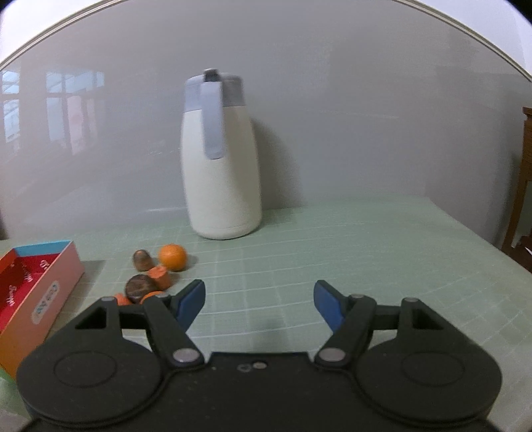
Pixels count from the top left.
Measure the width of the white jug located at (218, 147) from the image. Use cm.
about 12.2 cm
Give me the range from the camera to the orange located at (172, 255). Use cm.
about 32.0 cm
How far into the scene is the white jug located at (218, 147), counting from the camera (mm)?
about 302 mm
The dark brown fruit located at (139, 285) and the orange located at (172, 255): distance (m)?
about 0.068 m
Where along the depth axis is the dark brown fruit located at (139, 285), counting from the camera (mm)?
about 265 mm
